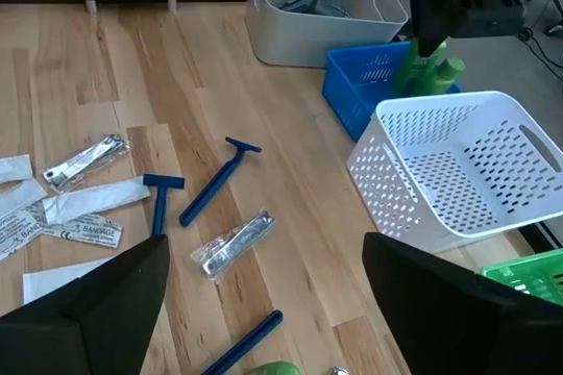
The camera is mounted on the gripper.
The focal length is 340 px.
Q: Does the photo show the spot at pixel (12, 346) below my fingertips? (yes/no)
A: Yes
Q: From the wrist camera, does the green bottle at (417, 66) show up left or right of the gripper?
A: Right
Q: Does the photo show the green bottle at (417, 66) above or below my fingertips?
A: Above
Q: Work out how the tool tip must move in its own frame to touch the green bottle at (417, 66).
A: 189 millimetres right; 51 millimetres up; 313 millimetres forward
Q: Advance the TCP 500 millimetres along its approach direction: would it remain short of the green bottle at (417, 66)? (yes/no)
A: No
